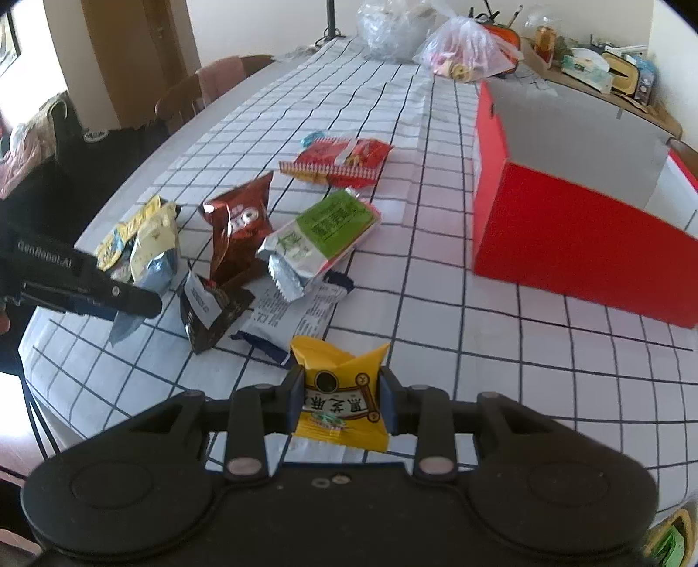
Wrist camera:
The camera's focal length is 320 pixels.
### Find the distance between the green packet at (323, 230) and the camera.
The camera sees the green packet at (323, 230) at a depth of 23.7cm.

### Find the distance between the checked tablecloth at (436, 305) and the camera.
The camera sees the checked tablecloth at (436, 305) at a depth of 23.6cm.

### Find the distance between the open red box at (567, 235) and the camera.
The camera sees the open red box at (567, 235) at a depth of 18.3cm.

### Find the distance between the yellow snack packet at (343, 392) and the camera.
The camera sees the yellow snack packet at (343, 392) at a depth of 12.3cm.

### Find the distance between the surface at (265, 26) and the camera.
The camera sees the surface at (265, 26) at a depth of 89.3cm.

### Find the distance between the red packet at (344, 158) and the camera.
The camera sees the red packet at (344, 158) at a depth of 30.3cm.

